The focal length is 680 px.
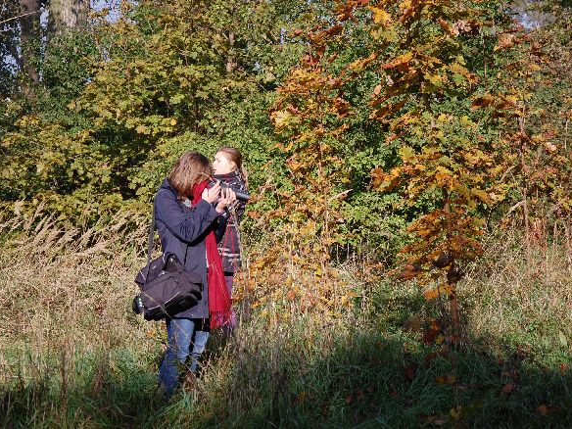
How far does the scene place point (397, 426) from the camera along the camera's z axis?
11.8ft

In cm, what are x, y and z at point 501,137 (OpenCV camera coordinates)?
(233, -83, 737)

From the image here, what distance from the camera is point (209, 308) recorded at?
4.02 metres

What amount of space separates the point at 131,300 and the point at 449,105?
12.4ft

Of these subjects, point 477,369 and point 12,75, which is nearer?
point 477,369

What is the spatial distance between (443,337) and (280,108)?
351 cm

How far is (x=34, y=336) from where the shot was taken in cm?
486

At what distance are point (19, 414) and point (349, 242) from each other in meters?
4.23

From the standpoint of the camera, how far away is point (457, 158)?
4.82 meters

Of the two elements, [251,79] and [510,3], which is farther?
[251,79]

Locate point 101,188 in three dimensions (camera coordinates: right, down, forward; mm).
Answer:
(-2517, -354, 9331)

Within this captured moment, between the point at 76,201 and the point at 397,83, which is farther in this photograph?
the point at 76,201

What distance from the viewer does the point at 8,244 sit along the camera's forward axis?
7.82m

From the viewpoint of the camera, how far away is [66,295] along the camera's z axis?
6603 millimetres

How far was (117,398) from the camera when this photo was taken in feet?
13.1

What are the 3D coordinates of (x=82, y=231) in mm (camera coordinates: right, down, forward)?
(-2708, 228, 9121)

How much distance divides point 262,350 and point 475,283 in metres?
2.93

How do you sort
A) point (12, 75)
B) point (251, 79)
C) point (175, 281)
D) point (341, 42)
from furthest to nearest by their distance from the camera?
point (12, 75) → point (251, 79) → point (341, 42) → point (175, 281)

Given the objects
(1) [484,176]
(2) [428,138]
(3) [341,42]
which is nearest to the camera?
(2) [428,138]

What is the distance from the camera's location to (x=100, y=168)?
9.03 metres

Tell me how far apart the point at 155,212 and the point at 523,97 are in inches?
159

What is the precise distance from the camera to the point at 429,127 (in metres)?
4.66

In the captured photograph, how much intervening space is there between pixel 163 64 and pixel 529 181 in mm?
4894
